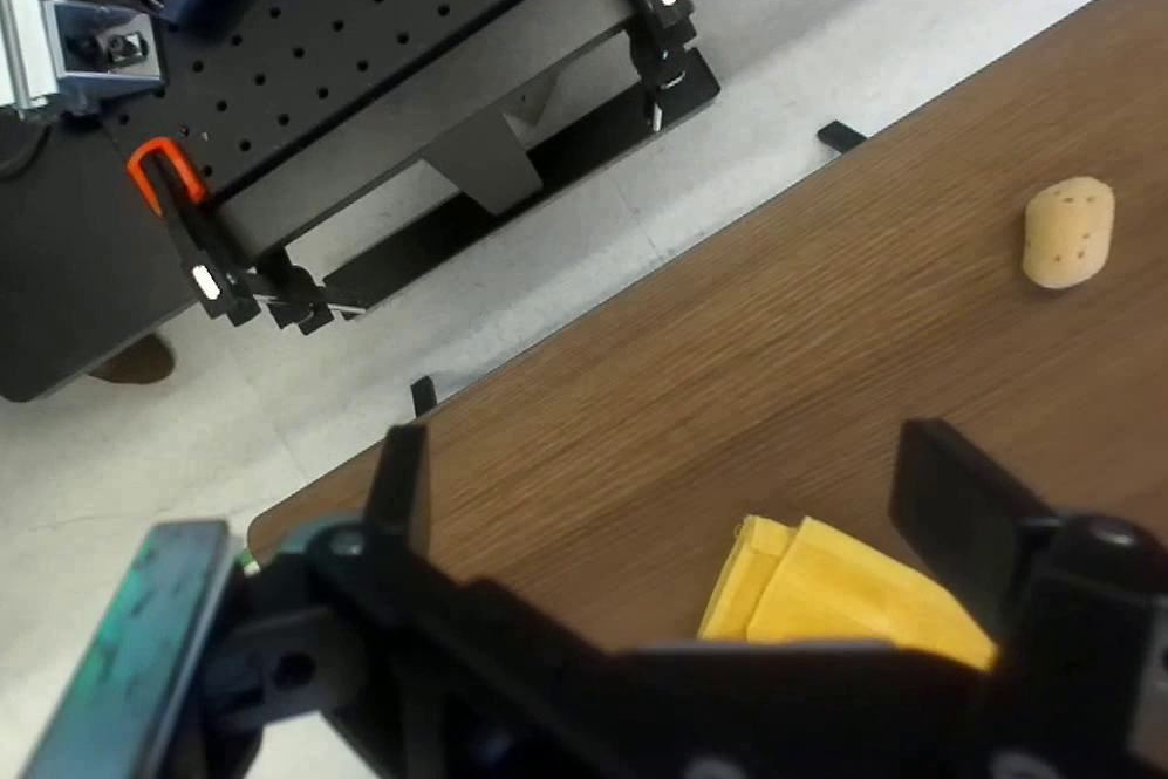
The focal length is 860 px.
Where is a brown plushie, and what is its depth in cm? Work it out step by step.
Position in the image: (1067, 233)
Opposite edges: (1065, 288), (1071, 177)
Size in the image = sqrt((1071 - 1065)**2 + (288 - 177)**2) = 111 px
Physical size ~ 5.8 cm
Depth = focal length * physical size / size in the image = 860 * 5.8 / 111 = 44.9 cm
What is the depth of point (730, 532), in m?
0.510
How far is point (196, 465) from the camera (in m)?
1.314
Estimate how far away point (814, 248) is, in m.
0.494
